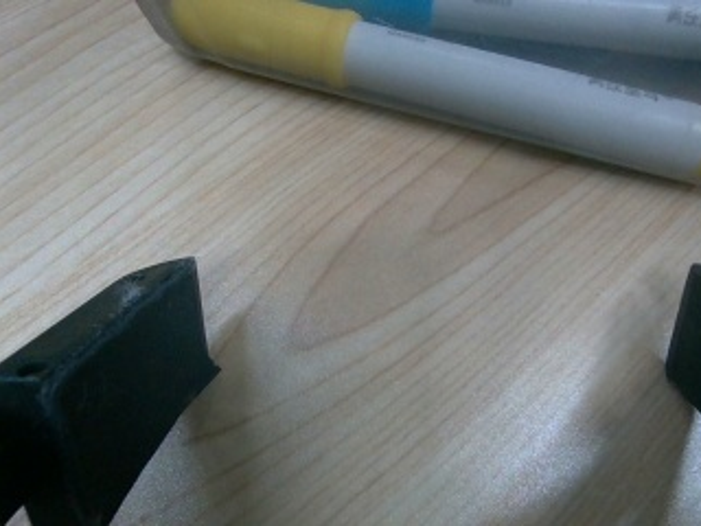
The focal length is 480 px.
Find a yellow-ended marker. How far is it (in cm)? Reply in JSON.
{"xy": [629, 126], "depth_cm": 10.6}
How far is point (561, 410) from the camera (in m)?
0.096
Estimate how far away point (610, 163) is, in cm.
12.1
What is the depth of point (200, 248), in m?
0.109
